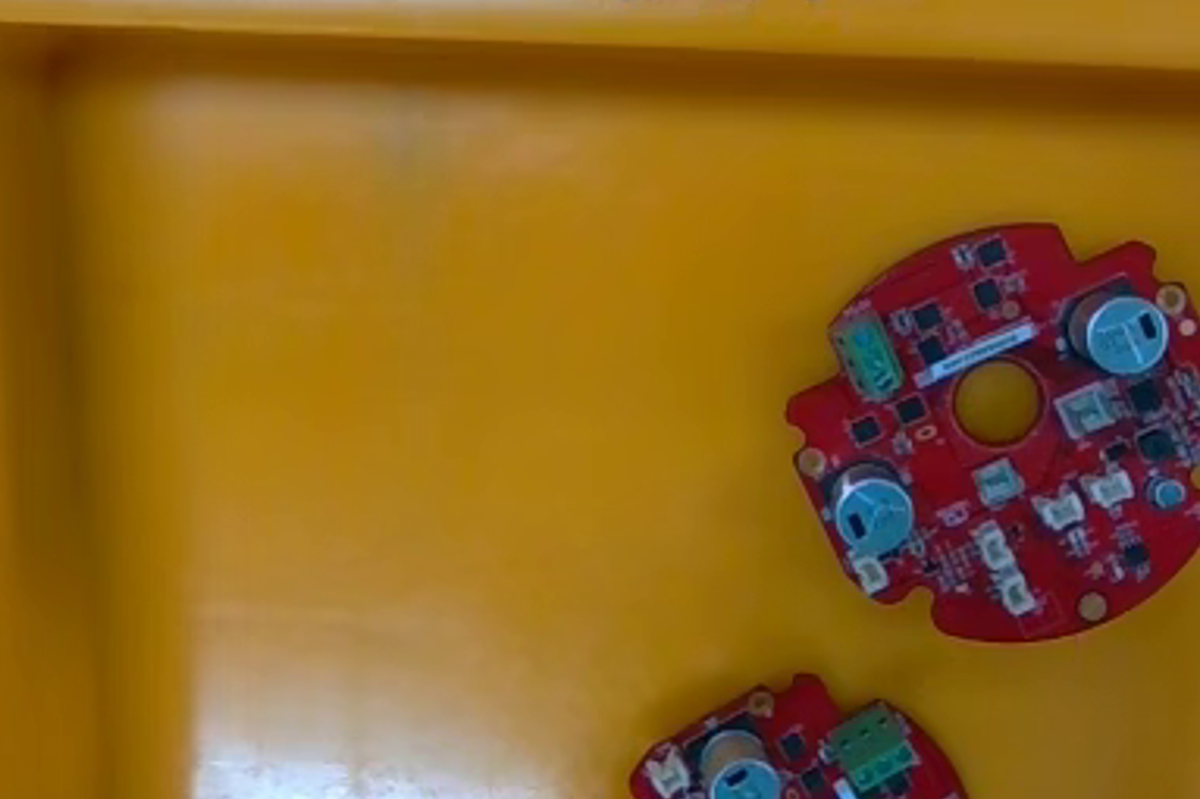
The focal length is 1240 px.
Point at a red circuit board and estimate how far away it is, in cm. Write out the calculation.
Pixel: (1107, 493)
Opposite edges: (925, 250), (1109, 617)
Apparent size = √((1109 − 925)² + (617 − 250)²) = 411 px
Real size ≈ 9.1 cm
Distance = focal length × real size ÷ apparent size = 1240 × 9.1 ÷ 411 = 27.5 cm
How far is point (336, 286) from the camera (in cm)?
27.5
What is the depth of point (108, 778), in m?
0.305
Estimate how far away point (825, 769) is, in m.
0.289
